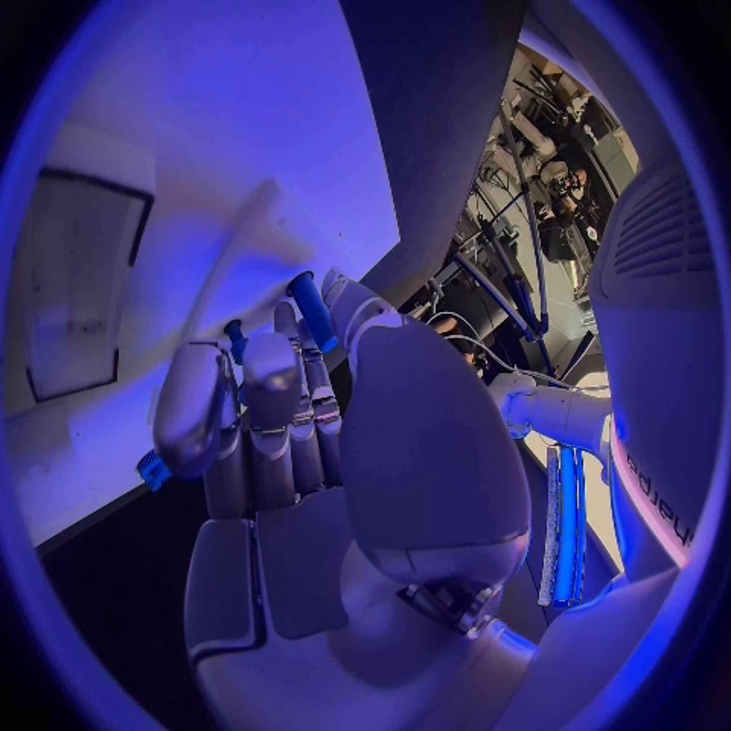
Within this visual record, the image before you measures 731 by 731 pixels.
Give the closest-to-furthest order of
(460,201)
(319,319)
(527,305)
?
(319,319)
(460,201)
(527,305)

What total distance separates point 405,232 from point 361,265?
0.06 metres

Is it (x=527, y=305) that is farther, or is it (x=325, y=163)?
(x=527, y=305)

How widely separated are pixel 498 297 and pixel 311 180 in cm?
63.6

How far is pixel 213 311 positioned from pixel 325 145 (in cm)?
8.4

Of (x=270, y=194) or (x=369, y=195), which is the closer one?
(x=270, y=194)

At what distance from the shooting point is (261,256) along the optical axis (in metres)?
0.09

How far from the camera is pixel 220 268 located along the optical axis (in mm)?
76

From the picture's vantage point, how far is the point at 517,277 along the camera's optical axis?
0.51 meters

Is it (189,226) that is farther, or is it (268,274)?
(268,274)

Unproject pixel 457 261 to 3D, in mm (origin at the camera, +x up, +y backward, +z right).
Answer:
(246, -535, 288)

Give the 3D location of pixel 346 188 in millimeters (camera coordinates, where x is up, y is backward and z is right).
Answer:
(78, -96, -7)

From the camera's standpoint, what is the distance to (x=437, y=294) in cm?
120.2

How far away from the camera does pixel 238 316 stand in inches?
4.31

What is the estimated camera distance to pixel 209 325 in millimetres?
95

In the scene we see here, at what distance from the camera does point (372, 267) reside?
0.22 m

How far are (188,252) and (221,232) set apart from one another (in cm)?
1.5

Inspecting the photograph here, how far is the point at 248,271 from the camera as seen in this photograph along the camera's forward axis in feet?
0.30

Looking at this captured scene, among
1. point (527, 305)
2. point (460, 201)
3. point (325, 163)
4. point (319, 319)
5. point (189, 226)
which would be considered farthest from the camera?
point (527, 305)

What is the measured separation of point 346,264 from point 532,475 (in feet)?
7.97

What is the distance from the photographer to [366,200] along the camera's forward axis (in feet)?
0.38

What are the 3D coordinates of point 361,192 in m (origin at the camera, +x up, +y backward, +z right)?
(0.083, -0.107, 0.001)

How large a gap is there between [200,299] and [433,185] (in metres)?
0.20
